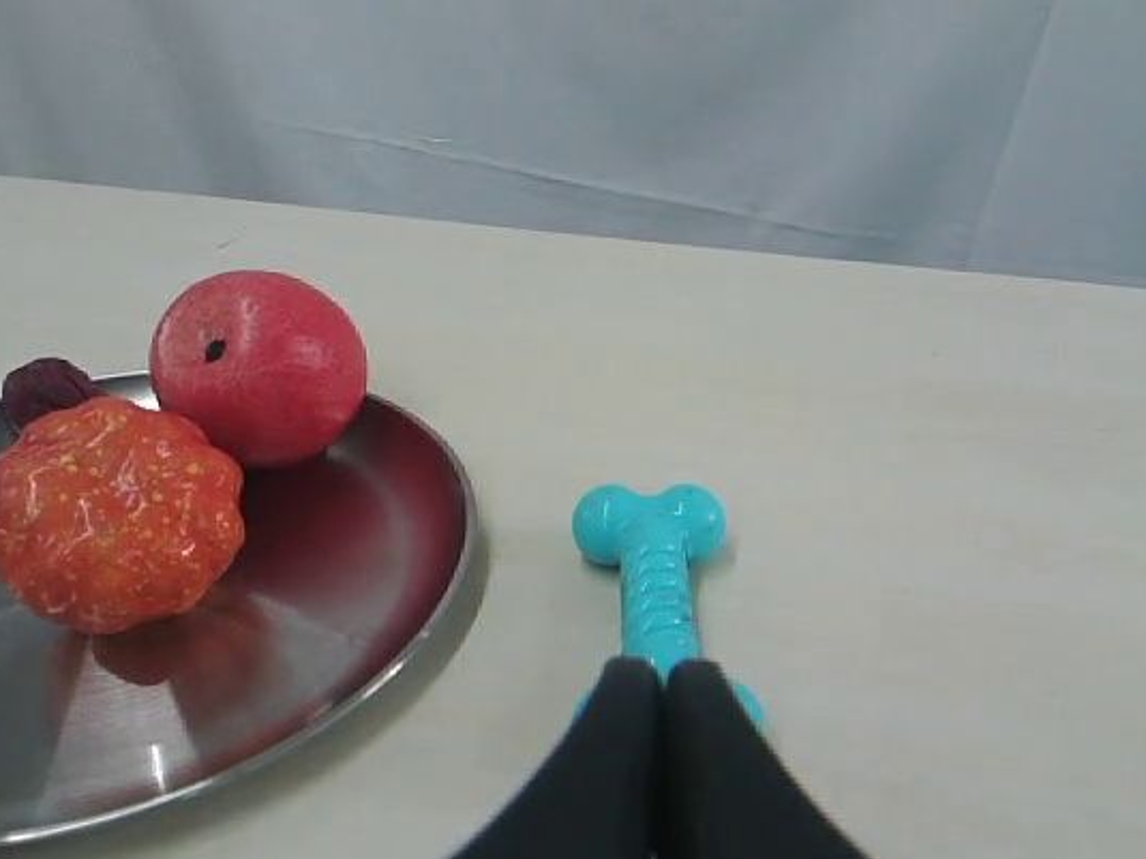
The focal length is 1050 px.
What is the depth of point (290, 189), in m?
1.03
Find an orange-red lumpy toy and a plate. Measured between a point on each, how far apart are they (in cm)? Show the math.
Orange-red lumpy toy: at (110, 508), depth ≈ 35.8 cm
Plate: at (80, 733), depth ≈ 34.3 cm
Difference in the image plane ≈ 7.2 cm
Depth difference = 35.8 − 34.3 = 1.5 cm
Distance = √(difference in the image plane² + depth difference²) = √(7.2² + 1.5²) = 7.4 cm
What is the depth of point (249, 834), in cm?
31.8
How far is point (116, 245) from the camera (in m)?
0.68
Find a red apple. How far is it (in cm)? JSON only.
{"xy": [258, 354], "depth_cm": 42.5}
